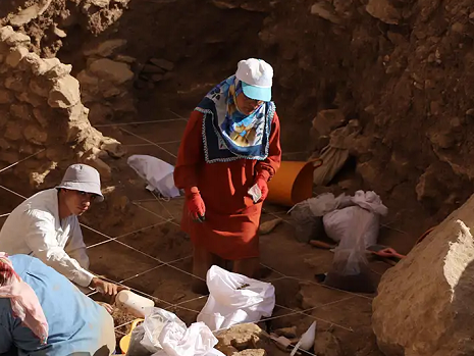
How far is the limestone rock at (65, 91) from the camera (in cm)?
760.5
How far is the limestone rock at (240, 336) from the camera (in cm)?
575.4
